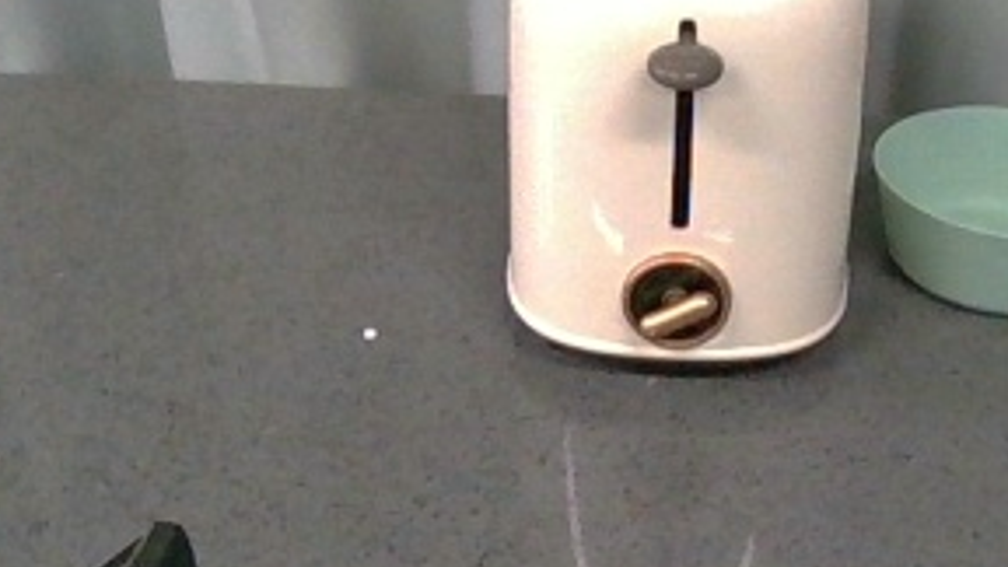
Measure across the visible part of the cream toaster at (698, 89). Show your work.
Real size: about 12.2 cm
Opposite edges: (508, 82), (858, 95)
Size in pixels = sqrt((858 - 508)^2 + (95 - 82)^2) = 350 px
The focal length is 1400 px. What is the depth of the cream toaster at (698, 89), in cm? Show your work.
Depth = focal length * real size / size in pixels = 1400 * 12.2 / 350 = 48.8 cm
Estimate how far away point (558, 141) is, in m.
0.490
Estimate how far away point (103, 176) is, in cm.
69.0
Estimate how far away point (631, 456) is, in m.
0.502
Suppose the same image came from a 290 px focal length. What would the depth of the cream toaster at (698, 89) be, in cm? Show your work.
Depth = focal length * real size / size in pixels = 290 * 12.2 / 350 = 10.1 cm
